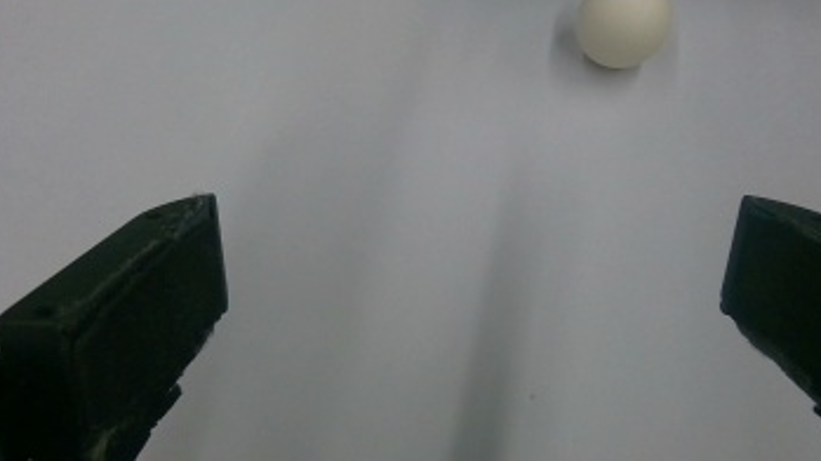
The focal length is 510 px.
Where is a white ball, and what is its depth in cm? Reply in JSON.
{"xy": [624, 17], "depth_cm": 21.2}
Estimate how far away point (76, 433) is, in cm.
5.0
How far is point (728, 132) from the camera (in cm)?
21.9
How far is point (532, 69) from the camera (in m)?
0.245
